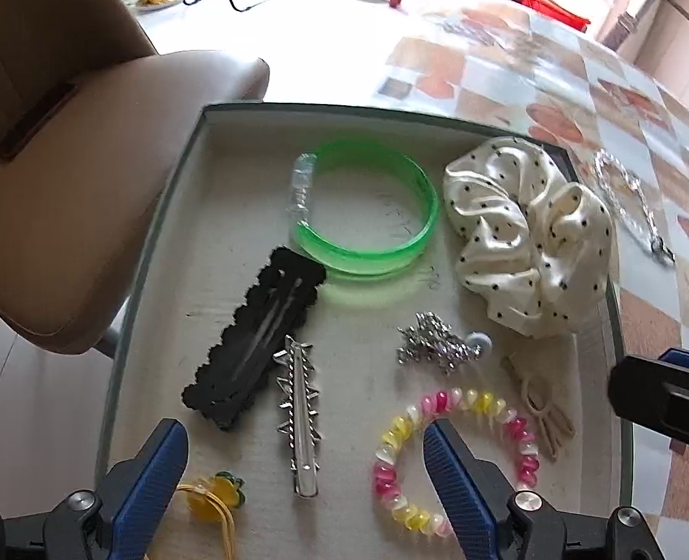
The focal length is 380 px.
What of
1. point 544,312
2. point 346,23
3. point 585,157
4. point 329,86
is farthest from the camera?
point 346,23

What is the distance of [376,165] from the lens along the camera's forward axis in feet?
0.67

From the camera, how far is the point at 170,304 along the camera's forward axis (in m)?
0.16

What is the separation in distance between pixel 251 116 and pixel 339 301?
0.11 metres

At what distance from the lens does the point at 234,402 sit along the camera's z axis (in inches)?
5.50

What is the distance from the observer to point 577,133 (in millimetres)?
259

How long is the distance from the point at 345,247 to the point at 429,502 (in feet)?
0.40

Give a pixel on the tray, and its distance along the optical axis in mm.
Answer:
[154,272], 146 mm

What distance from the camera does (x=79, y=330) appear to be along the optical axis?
307 mm

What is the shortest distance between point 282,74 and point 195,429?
129.6 cm

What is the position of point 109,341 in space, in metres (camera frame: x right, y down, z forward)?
(-0.284, 0.069, 0.394)

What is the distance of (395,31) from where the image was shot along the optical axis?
136.3cm

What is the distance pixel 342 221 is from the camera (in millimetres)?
189

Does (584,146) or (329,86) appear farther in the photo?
(329,86)

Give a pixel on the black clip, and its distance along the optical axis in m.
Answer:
(249, 337), 0.154 m

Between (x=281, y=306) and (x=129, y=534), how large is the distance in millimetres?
112

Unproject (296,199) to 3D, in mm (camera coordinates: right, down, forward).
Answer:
(-22, -38, 177)

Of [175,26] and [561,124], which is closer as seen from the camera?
[561,124]

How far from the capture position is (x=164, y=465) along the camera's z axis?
3.27 inches

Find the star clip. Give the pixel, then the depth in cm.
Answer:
(298, 417), 14.1 cm
